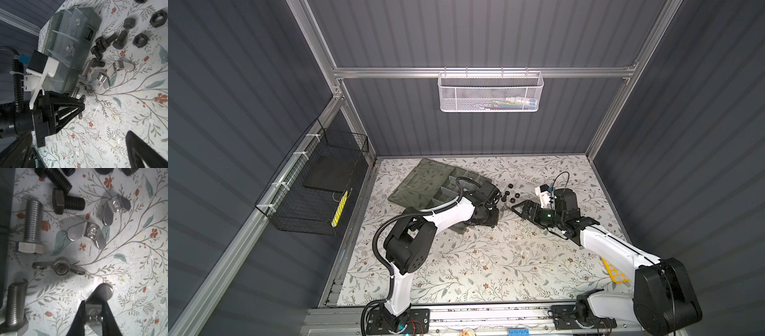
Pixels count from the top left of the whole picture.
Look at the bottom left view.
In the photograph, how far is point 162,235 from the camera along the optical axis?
0.503ft

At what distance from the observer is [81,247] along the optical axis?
12.7 centimetres

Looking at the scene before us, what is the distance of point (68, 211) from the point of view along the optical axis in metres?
0.12

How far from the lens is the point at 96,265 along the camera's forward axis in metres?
0.14

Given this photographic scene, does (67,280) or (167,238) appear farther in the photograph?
(167,238)

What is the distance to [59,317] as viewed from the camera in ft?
0.43

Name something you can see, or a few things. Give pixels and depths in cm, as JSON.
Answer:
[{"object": "table", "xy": [163, 269], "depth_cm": 16.3}]

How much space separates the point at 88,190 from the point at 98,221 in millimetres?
37

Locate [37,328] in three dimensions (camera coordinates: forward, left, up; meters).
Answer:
(0.128, 0.059, -0.092)

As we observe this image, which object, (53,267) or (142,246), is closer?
(53,267)

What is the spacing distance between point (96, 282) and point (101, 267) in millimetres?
23

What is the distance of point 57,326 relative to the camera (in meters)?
0.13

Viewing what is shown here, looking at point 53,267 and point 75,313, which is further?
point 75,313

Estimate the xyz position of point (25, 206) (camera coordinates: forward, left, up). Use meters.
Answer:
(0.109, 0.062, 0.046)

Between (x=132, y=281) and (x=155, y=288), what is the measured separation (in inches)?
2.32

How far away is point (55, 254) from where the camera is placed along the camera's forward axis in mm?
121

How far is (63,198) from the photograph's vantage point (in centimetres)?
9.6

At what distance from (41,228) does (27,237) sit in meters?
0.02
